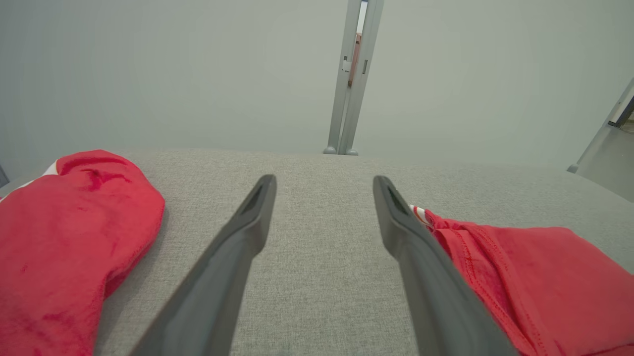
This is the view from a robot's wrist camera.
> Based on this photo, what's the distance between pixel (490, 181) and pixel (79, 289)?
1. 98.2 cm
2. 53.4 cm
2
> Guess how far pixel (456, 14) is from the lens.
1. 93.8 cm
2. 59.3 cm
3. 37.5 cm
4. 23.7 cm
2
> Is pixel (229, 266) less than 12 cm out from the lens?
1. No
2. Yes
2
